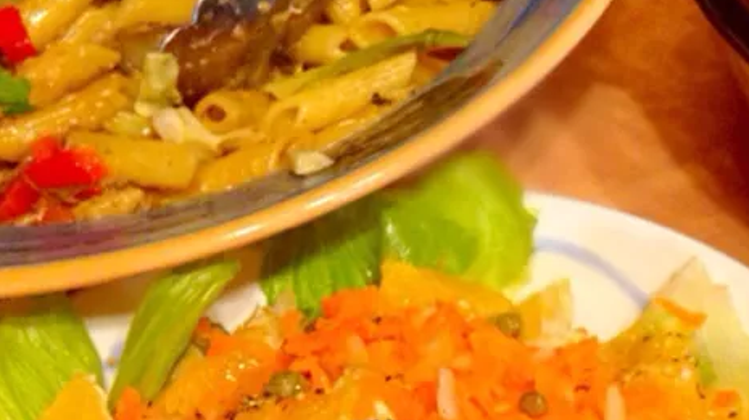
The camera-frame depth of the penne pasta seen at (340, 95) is 60.1 centimetres.
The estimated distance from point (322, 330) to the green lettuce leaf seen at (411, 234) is 3.9 centimetres.
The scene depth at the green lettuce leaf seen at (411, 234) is 57.0 centimetres.
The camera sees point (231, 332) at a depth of 56.1 centimetres.
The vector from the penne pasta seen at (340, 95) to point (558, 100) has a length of 6.7 centimetres.
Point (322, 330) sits 55.2 centimetres from the camera.
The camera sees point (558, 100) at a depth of 62.3 centimetres.
